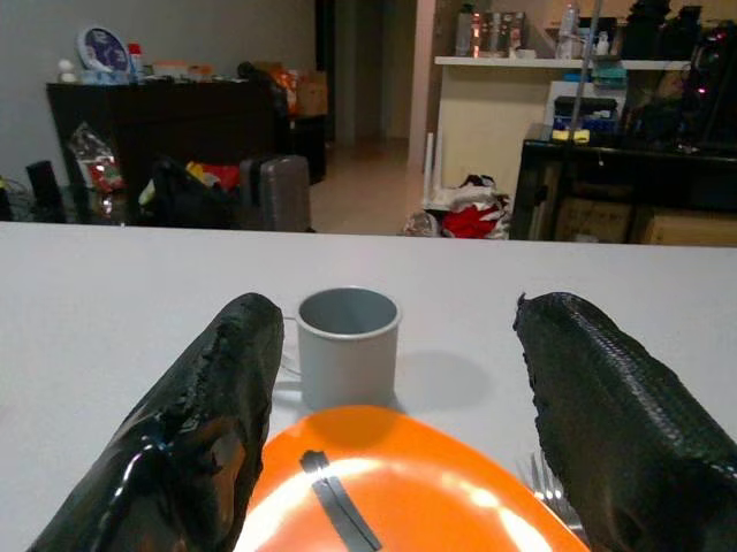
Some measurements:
Prompt: Camera-to-mug at 347,344 range?
[1] 32.7 cm
[2] 16.5 cm
Response: 1

Prompt: What depth would a depth sensor at the camera report for the spot at pixel 628,421?
[1] 2.5 cm
[2] 4.0 cm
[3] 6.4 cm
[4] 10.0 cm
Response: 3

Prompt: How far away does the spot at pixel 620,352 sit from the point where this was shot?
[1] 10.5 cm
[2] 7.1 cm
Response: 2

Prompt: How much distance lies between the mug at 347,344 and the spot at pixel 449,338, point to point?
[1] 26.3 cm
[2] 16.8 cm
Response: 2

Prompt: Is the spot at pixel 449,338 more distant from the camera than 23 cm?
[1] No
[2] Yes
Response: 2

Prompt: I want to know how far the spot at pixel 299,435 is from the camera.
[1] 60.5 cm
[2] 32.1 cm
Response: 2

Prompt: depth from camera for the spot at pixel 95,361
[1] 319.5 cm
[2] 41.7 cm
[3] 82.2 cm
[4] 162.1 cm
Response: 2

